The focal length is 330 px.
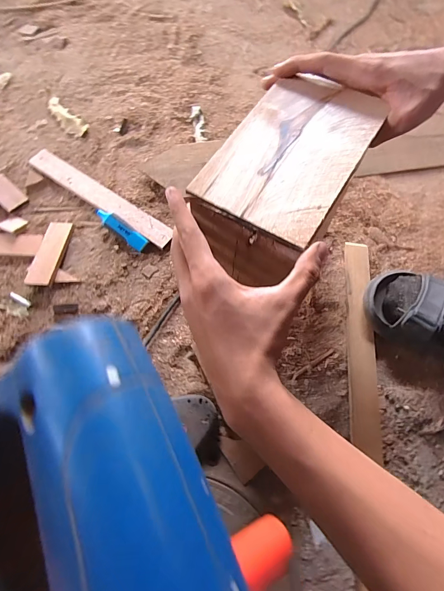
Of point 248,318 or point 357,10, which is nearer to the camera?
point 248,318

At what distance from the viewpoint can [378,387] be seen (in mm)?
465

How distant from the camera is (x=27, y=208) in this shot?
0.55 metres

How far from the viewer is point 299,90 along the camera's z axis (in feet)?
1.09

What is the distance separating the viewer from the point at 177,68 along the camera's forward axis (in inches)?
28.20

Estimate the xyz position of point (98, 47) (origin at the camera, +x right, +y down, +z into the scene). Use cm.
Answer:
(-28.2, -56.6, 75.6)

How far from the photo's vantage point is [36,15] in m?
0.81

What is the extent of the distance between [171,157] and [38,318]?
1.123ft

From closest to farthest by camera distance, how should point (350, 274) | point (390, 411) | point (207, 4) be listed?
point (390, 411), point (350, 274), point (207, 4)

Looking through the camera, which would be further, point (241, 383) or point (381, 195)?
point (381, 195)

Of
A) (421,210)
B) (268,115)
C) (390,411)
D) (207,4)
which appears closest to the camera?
(268,115)

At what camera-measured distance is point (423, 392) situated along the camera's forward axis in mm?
456

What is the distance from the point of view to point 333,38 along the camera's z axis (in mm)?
771

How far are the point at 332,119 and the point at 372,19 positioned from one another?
73.4 cm

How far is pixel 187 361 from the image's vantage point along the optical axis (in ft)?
1.53

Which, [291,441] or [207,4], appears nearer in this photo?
[291,441]

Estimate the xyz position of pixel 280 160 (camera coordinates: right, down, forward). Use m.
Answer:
(0.053, -0.121, 0.297)

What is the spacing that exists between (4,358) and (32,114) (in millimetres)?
490

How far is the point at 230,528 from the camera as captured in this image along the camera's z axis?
347 millimetres

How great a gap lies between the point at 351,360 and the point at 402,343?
3.17 inches

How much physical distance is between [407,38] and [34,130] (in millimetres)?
837

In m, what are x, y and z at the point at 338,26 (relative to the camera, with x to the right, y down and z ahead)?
(0.277, -0.639, 0.787)

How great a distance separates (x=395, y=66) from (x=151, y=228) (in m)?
0.37
